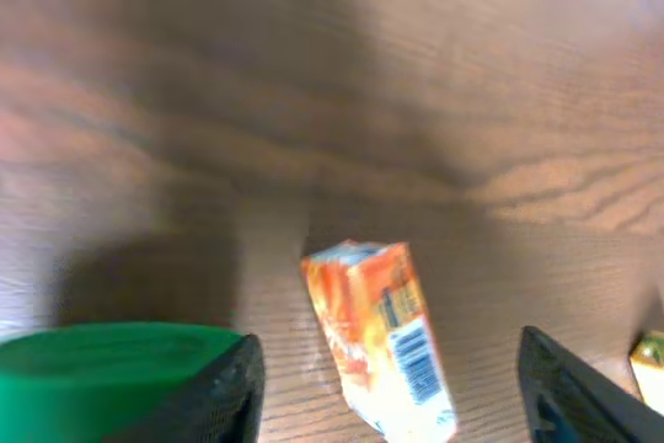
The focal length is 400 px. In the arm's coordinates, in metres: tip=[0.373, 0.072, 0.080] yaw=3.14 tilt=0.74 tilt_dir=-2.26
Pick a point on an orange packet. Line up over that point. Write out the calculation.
Orange packet: pixel (381, 339)
Where the gripper would land: (281, 322)
Gap right in the picture ≈ 0.020 m
Gap up in the picture ≈ 0.000 m
Picture right, in the arm's axes = (cos(yaw), sin(yaw)) = (cos(3.14), sin(3.14)) = (-1.000, 0.002)
Picture up, in the arm's axes = (-sin(yaw), cos(yaw)) = (-0.002, -1.000)
Move = gap right · picture right + gap up · picture up = 0.020 · (-1.000, 0.002) + 0.000 · (-0.002, -1.000) = (-0.020, 0.000) m
Target = tip + move = (0.373, 0.072) + (-0.020, 0.000) = (0.353, 0.072) m
Length of the move = √((-0.020)² + 0.000²) = 0.02000 m
Lined up before the move (within 0.02 m)? 0.02000 ≥ 0.02, so no
